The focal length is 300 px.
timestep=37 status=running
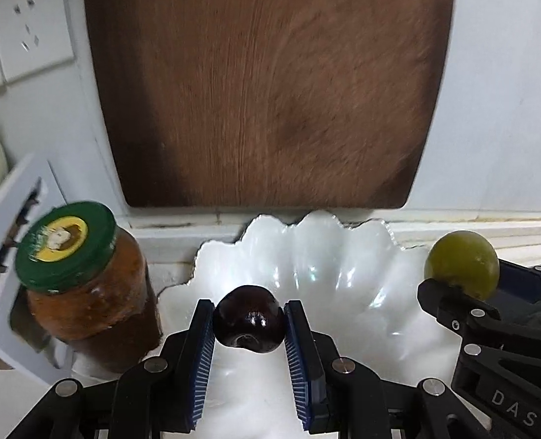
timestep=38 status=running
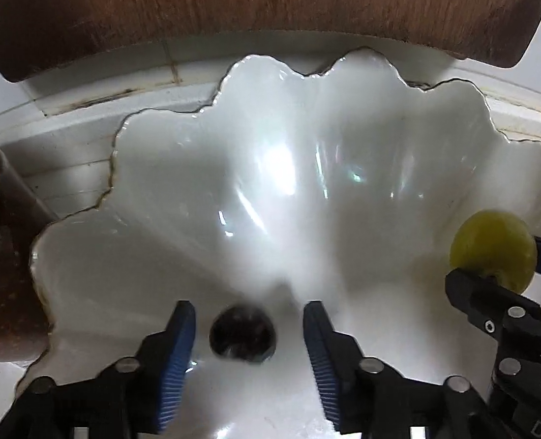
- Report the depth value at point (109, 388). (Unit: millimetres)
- 62 mm
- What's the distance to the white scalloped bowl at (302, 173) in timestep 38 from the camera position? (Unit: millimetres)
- 153 mm
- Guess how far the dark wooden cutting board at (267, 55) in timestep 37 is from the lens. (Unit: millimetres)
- 186 mm
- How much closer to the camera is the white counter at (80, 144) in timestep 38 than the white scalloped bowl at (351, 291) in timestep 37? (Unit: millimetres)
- 133 mm
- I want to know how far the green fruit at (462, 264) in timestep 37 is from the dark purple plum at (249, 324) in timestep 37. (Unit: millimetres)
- 115 mm
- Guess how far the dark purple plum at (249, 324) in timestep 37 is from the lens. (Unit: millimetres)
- 108 mm
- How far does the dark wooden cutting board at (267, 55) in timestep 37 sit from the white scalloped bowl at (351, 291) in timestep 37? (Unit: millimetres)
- 239 mm
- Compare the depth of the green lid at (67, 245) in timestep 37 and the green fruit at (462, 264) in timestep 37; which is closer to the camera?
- the green fruit
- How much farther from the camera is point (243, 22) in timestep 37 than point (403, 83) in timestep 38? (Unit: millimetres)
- 34 mm
